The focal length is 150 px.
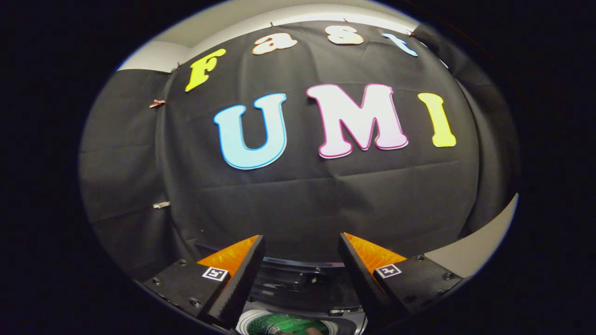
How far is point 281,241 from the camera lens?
566 millimetres

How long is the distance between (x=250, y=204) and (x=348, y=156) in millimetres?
422

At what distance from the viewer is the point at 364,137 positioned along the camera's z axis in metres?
0.484

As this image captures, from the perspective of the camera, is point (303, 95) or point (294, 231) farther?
point (294, 231)

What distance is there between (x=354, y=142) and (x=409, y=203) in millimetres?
354

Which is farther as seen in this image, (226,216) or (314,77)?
(226,216)

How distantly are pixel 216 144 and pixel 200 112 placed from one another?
235 millimetres

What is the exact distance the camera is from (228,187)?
57.1 centimetres

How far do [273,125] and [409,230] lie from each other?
2.403 ft

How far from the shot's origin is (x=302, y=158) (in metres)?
0.522

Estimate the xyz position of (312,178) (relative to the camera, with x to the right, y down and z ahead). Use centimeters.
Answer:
(3.7, 1.8, 52.4)

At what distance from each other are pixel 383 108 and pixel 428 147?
0.257 metres

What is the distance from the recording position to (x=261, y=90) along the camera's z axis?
0.514 metres

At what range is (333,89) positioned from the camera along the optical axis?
478 mm

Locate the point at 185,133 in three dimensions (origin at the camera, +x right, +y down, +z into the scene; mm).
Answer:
(-591, -236, 576)

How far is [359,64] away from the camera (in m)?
0.449

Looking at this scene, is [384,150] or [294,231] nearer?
[384,150]

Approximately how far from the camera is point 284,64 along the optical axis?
48.9cm

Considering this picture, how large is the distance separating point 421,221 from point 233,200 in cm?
80.8

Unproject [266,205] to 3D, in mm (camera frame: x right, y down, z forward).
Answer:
(-137, 138, 557)

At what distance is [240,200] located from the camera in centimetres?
57.0
